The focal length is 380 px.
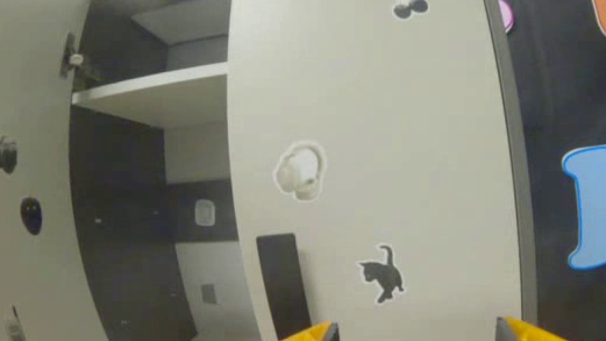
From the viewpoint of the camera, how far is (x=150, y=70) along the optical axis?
58.9 cm

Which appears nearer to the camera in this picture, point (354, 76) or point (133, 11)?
point (354, 76)

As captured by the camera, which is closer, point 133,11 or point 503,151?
point 503,151

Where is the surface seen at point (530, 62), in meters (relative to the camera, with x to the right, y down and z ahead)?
(0.466, -0.268, 0.649)

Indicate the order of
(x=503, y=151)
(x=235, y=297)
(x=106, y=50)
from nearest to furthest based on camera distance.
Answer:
1. (x=503, y=151)
2. (x=106, y=50)
3. (x=235, y=297)

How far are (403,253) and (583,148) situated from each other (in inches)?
23.76

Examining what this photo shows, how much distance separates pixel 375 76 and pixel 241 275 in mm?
474

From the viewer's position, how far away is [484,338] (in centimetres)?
29.9

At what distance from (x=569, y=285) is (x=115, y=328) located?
888 mm

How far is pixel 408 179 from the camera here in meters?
0.311

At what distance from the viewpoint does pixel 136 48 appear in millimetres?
539

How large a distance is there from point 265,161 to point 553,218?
66.2 centimetres

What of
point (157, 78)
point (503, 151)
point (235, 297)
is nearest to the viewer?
point (503, 151)

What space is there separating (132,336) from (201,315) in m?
0.209

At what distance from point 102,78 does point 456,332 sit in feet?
1.817

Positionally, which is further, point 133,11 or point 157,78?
point 133,11

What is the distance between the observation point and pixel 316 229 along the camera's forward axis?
0.312 m

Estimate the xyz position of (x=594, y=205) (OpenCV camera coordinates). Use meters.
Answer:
(0.619, 0.090, 0.620)

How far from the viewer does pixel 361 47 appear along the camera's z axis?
0.314m

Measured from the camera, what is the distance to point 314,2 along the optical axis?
1.038 feet

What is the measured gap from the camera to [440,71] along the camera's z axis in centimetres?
31.2

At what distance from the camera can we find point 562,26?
619mm

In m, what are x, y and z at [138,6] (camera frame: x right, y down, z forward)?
(-0.256, -0.257, 0.457)
